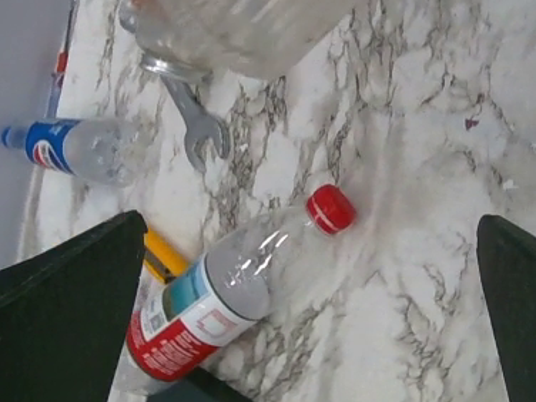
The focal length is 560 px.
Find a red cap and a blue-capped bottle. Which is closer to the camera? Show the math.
Red cap: at (332, 211), depth ≈ 37.2 cm
Blue-capped bottle: at (100, 150), depth ≈ 52.3 cm
Depths: 37.2 < 52.3
Closer to the camera: red cap
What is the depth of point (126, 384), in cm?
42.1
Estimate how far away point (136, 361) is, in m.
0.407
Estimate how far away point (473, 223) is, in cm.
35.0
